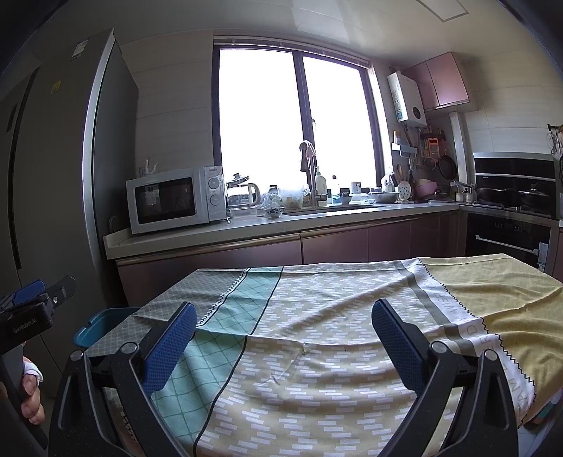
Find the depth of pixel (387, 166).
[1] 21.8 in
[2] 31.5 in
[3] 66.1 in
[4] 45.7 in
[3] 66.1 in
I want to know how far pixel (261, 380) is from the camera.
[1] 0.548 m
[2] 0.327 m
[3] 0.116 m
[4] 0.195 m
[4] 0.195 m
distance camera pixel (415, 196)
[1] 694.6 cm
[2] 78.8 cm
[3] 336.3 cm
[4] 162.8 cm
[4] 162.8 cm
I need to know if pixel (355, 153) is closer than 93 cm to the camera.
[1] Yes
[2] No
[2] No
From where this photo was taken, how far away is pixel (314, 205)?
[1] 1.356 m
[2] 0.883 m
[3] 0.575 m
[1] 1.356 m
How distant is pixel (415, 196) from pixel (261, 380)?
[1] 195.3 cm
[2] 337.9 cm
[1] 195.3 cm
